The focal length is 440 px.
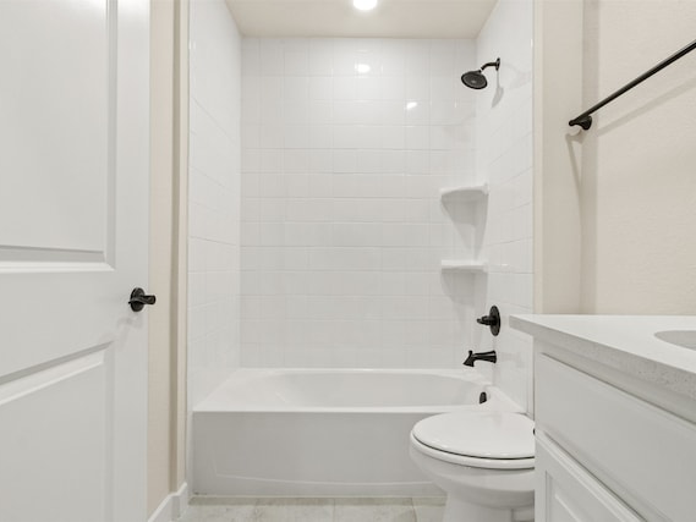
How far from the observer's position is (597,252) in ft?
5.15

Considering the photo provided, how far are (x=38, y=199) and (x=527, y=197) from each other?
5.35 ft

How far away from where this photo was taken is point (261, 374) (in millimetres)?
2513

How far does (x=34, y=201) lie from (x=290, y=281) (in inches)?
74.4

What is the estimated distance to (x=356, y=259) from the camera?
2664mm

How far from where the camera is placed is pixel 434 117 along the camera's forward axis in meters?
2.65

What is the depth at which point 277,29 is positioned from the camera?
8.43 ft

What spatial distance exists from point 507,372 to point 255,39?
7.71 ft

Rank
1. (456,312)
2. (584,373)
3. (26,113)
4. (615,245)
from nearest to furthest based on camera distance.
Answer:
(584,373)
(26,113)
(615,245)
(456,312)

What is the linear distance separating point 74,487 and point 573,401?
0.98 metres

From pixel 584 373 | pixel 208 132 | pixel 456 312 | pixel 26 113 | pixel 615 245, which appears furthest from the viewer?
pixel 456 312

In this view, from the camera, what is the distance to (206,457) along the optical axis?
75.8 inches

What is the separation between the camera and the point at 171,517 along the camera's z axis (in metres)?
1.71

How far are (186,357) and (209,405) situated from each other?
277 mm

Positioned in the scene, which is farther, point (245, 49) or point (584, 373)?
point (245, 49)

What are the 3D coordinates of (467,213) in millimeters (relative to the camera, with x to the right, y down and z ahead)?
(727, -288, 2632)

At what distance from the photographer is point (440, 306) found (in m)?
2.64

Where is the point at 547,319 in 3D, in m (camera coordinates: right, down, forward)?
(0.38, 0.11, 0.82)

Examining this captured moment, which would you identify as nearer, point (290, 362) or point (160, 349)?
point (160, 349)

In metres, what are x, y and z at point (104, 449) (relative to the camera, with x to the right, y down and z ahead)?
(-0.56, 0.43, 1.03)

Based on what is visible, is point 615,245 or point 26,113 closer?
point 26,113

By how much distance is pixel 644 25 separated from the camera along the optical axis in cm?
133

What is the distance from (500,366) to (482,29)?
6.21ft
